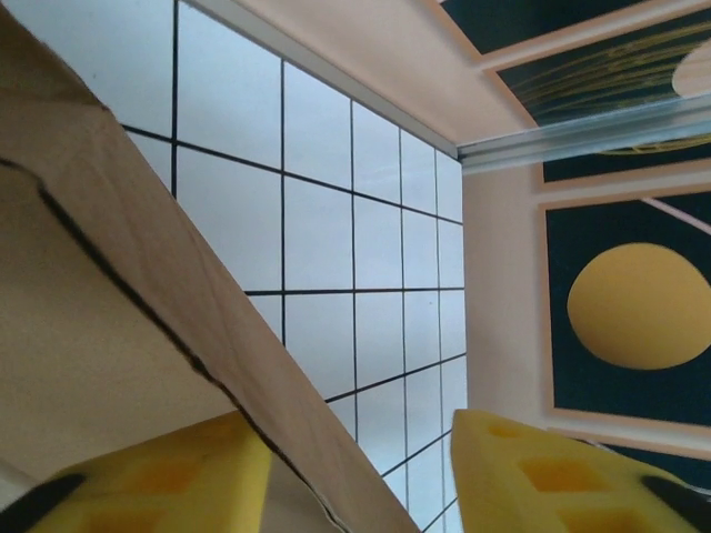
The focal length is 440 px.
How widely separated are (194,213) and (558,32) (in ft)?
1.226

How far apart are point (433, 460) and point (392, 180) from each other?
36.2 cm

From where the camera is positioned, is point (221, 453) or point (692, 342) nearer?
point (221, 453)

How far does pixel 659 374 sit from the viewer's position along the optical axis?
590 millimetres

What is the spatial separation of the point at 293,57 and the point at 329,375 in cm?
28.9

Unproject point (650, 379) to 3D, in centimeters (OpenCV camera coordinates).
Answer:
(40.7, 15.1, 59.5)

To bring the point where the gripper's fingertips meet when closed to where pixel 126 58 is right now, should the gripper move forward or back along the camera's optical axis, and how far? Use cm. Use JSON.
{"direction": "forward", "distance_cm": 16.8}

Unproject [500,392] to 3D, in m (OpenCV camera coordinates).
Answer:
(0.234, 0.197, 0.697)

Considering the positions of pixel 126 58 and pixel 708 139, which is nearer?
pixel 126 58

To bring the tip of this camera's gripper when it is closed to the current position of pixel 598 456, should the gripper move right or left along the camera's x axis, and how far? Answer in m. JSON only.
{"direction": "right", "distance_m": 0.038}

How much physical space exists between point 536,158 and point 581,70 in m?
0.200

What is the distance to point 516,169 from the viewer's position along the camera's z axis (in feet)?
2.325

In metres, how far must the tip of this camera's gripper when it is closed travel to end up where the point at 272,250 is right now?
0.274

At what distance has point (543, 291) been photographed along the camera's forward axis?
674 millimetres

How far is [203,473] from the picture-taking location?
66 mm

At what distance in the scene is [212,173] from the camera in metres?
0.310

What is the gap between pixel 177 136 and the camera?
0.288 m

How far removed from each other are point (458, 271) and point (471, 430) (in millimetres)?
602

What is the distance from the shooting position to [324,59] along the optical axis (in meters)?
0.429

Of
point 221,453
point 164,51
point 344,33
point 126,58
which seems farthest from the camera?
point 344,33

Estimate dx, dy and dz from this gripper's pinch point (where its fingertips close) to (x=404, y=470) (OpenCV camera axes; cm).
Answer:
(5.9, 20.1, 41.8)

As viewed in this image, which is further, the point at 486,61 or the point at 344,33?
the point at 486,61

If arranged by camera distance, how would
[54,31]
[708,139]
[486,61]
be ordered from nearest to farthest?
[54,31], [486,61], [708,139]

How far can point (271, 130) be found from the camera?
14.10 inches

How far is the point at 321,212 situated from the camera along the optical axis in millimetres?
407

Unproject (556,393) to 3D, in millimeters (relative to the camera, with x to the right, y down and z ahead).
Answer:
(305, 188, 657)

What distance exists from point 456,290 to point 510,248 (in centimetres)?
12.9
